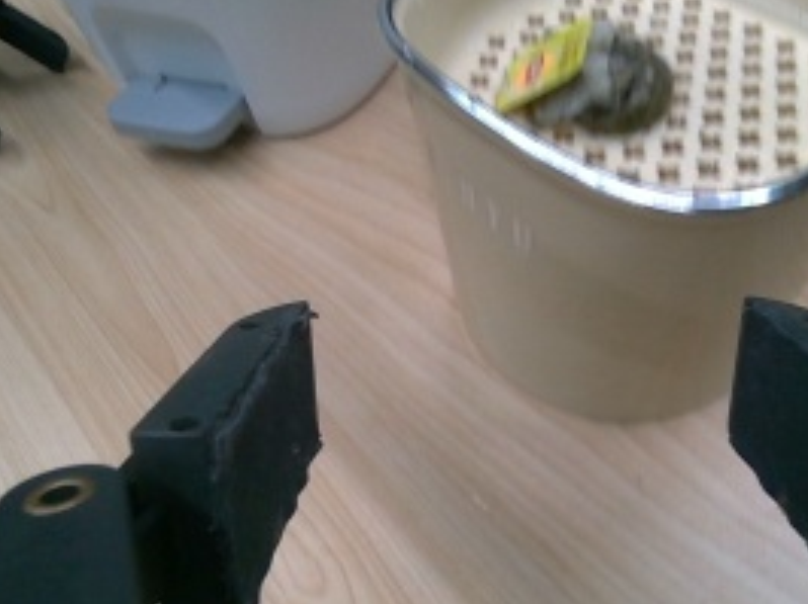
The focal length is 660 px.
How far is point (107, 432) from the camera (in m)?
0.260
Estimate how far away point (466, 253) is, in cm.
22.6
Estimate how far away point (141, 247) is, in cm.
32.0
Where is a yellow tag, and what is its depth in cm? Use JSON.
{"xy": [545, 68], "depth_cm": 20.5}
